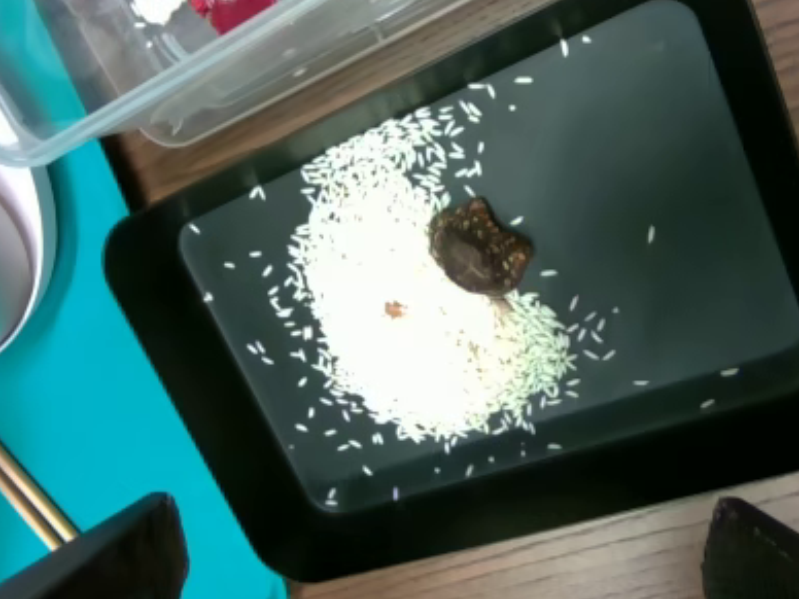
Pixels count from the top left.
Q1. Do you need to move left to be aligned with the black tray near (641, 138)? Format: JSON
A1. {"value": false}

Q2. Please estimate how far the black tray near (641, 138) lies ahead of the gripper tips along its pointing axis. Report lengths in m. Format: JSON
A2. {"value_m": 0.188}

